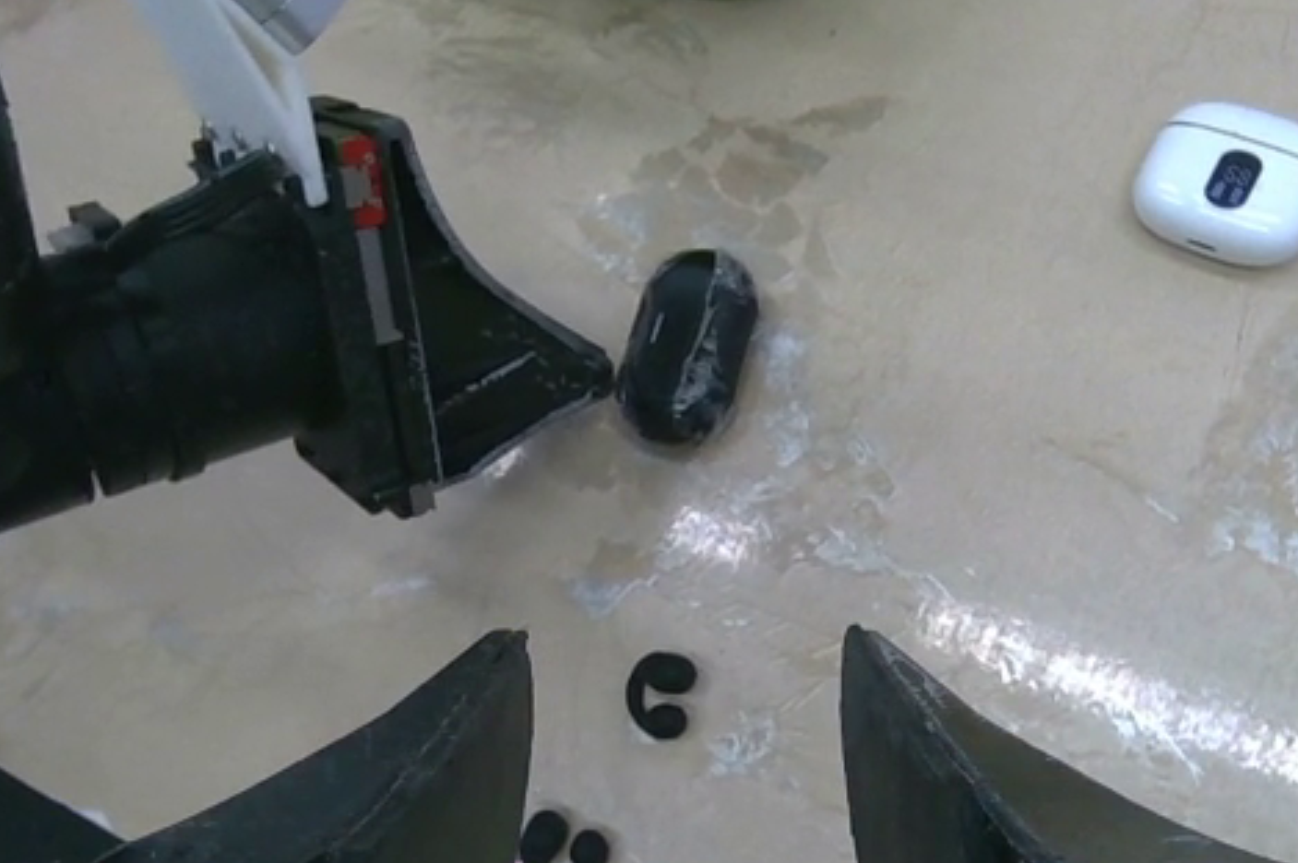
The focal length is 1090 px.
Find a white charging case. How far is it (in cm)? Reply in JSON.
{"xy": [1238, 181], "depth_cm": 31.6}
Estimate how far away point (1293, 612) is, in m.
0.304
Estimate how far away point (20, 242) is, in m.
0.188
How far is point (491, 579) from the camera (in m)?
0.366
